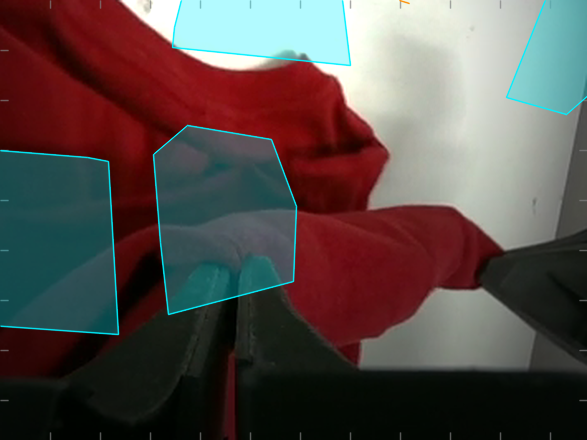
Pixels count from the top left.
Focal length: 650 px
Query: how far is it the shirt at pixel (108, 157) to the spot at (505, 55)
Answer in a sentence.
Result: Going straight from the shirt at pixel (108, 157) to the spot at (505, 55) covers 411 millimeters.
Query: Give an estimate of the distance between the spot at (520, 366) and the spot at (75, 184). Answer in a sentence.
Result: distance from the spot at (520, 366) to the spot at (75, 184) is roughly 676 millimeters
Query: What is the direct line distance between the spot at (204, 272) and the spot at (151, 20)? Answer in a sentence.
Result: Taking depth into account, the spot at (204, 272) and the spot at (151, 20) are 148 millimeters apart.
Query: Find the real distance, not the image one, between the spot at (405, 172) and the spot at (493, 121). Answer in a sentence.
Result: The direct distance between the spot at (405, 172) and the spot at (493, 121) works out to 157 millimeters.
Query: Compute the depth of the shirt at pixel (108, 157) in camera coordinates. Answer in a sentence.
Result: From where the picture was taken, the shirt at pixel (108, 157) is about 233 millimeters away.
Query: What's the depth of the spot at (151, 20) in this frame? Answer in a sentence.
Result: The picture puts the spot at (151, 20) at a depth of 242 millimeters.
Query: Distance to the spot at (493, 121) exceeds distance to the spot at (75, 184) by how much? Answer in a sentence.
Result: The spot at (493, 121) sits deeper in the scene than the spot at (75, 184), by 330 millimeters.
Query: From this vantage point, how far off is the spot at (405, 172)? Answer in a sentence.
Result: Seen from the camera, the spot at (405, 172) lies at a depth of 436 millimeters.
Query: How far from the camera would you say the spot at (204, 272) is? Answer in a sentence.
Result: The distance between the camera and the spot at (204, 272) comes out to 127 millimeters.
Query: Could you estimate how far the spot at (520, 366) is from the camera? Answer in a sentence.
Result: The depth of the spot at (520, 366) is 776 millimeters.
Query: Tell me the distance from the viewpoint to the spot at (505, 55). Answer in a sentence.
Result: In camera coordinates, the spot at (505, 55) has a depth of 543 millimeters.
